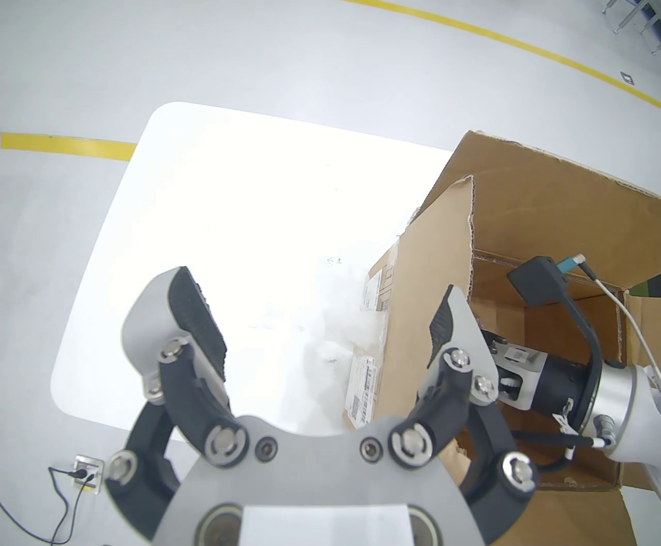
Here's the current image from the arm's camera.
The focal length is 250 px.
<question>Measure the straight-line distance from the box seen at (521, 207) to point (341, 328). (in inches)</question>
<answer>around 11.2 in</answer>
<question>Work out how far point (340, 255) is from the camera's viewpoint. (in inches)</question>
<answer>around 17.1 in</answer>
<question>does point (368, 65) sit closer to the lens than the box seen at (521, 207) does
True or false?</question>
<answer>false</answer>
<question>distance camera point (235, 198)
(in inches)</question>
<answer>around 17.5 in</answer>
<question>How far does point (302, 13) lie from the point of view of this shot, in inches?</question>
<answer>around 57.0 in</answer>
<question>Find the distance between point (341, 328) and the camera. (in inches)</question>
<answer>around 16.0 in</answer>
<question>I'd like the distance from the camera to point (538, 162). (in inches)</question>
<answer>around 7.1 in</answer>
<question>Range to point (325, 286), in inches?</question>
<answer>around 16.5 in</answer>
